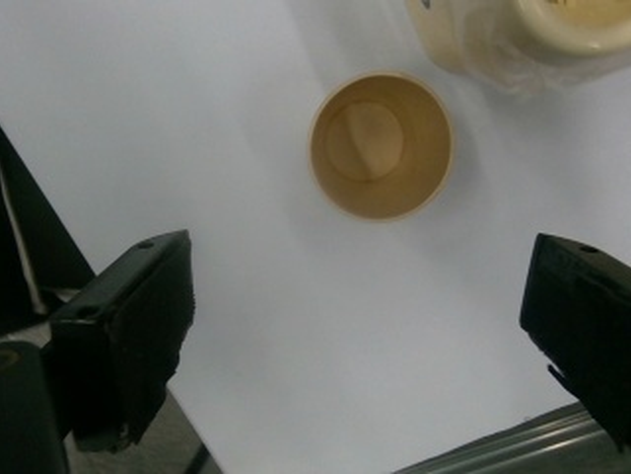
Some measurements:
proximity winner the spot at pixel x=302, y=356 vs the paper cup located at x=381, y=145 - The paper cup located at x=381, y=145.
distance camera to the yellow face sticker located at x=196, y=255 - No yellow face sticker in this image.
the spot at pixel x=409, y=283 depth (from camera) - 32 cm.
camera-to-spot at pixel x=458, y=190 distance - 30 cm.
